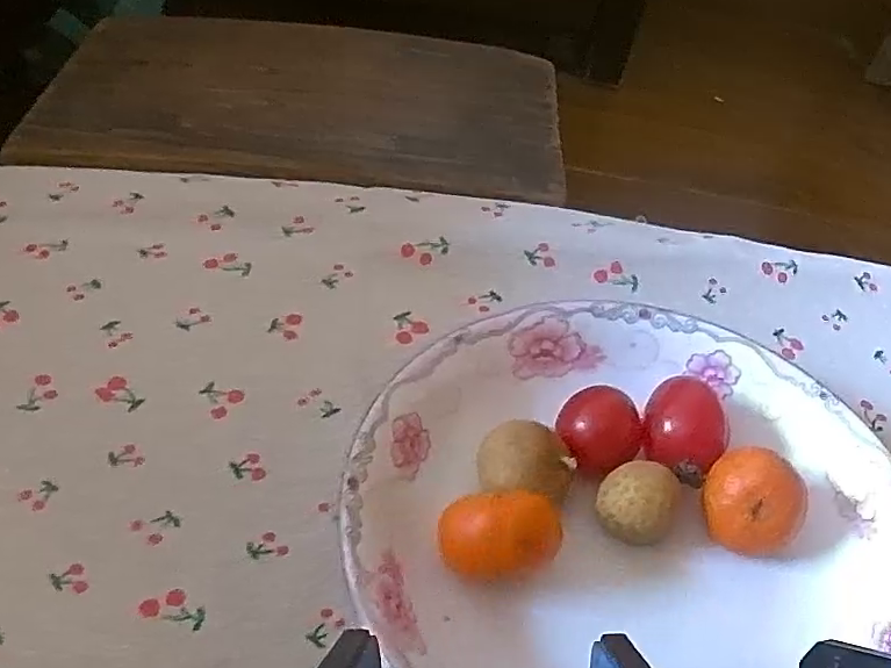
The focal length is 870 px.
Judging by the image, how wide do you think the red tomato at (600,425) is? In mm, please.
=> The red tomato at (600,425) measures 25 millimeters across.
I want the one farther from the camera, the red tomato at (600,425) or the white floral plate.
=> Of the red tomato at (600,425) and the white floral plate, the one farther from the camera is the red tomato.
